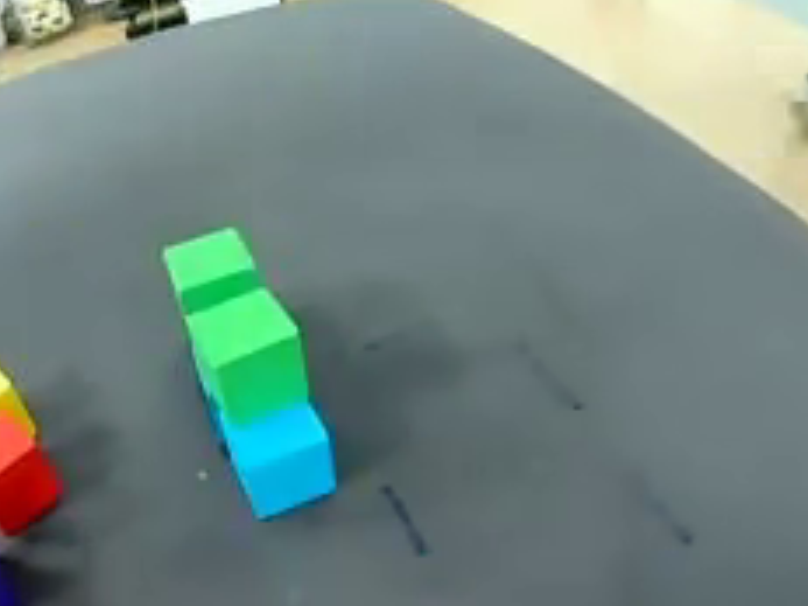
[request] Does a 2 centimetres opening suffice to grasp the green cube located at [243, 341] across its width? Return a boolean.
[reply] False
